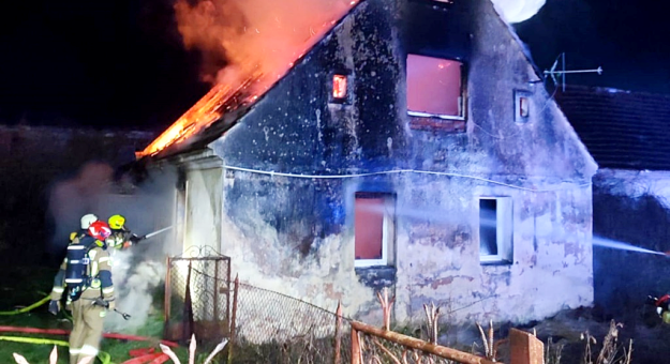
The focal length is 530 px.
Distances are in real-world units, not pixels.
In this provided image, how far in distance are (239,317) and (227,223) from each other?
1.44 meters

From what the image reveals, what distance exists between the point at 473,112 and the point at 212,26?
7016 mm

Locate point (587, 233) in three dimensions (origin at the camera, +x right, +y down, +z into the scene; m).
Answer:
(5.39, 1.11, 11.18)

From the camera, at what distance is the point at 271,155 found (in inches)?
331

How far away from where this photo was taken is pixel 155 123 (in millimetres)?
13516

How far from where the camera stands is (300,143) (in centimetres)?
866

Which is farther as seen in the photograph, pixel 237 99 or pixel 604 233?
pixel 604 233

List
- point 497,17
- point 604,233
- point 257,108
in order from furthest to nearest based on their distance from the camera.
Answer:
1. point 604,233
2. point 497,17
3. point 257,108

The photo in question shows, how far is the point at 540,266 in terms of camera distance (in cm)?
1064

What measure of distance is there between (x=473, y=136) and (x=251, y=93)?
4336 millimetres

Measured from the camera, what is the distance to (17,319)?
896cm

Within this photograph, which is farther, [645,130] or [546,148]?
[645,130]

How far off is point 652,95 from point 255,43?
12779mm

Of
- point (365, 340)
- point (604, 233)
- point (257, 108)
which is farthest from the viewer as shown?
point (604, 233)

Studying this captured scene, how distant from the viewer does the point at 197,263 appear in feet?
29.5

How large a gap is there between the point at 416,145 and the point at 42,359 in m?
6.76

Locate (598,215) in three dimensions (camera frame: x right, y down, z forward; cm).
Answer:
(628, 80, 1252)

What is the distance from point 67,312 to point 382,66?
709cm

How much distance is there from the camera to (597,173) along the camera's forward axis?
40.0 feet

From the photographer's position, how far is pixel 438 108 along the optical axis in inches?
468

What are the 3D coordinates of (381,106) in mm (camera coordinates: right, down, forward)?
(816, -1338, 9297)

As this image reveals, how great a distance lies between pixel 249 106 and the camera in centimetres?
830

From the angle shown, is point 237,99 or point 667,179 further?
point 667,179
